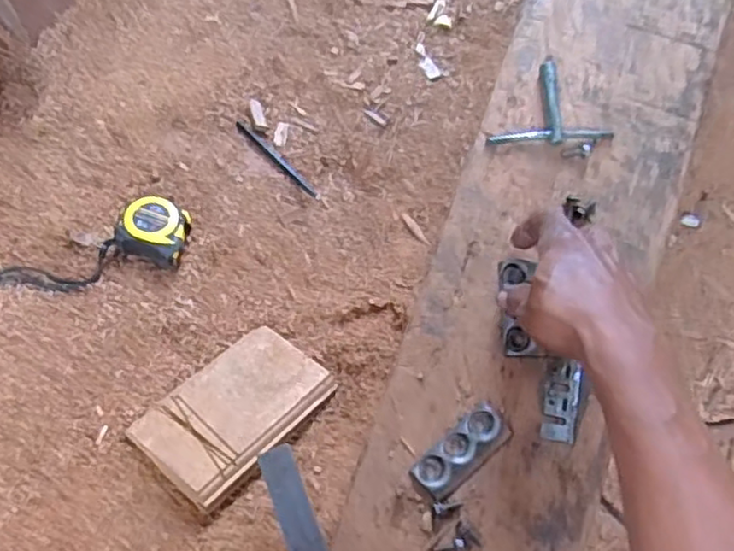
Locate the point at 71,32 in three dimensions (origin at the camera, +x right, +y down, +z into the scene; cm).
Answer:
(-37.4, -30.7, 82.9)

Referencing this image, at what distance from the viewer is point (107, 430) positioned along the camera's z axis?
1.836 feet

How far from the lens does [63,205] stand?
2.211ft

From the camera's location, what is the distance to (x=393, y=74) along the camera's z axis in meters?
0.838

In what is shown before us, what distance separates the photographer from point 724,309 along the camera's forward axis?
3.869ft

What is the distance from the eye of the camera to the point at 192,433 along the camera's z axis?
21.73 inches

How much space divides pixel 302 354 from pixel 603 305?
29.0 cm

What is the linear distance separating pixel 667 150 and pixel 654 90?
0.057m

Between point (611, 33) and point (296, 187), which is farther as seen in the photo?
point (296, 187)

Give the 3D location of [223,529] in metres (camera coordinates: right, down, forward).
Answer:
(-0.116, 0.204, 0.530)

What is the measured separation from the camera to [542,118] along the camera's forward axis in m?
0.602

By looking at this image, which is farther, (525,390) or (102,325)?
(102,325)

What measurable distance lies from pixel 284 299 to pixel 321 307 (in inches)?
1.72

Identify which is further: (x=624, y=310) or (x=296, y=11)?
(x=296, y=11)

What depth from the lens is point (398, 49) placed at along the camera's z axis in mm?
858

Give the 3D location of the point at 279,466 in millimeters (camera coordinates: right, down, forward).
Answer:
(-67, 145, 507)

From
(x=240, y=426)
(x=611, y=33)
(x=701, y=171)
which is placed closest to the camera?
(x=240, y=426)

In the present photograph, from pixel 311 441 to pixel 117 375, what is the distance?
18.6 cm

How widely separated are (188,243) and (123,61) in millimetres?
311

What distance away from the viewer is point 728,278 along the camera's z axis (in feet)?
3.998

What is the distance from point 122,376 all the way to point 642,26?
0.560 meters

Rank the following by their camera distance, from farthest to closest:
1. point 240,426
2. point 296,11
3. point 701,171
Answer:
point 701,171 → point 296,11 → point 240,426

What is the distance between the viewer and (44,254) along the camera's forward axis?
2.147 ft
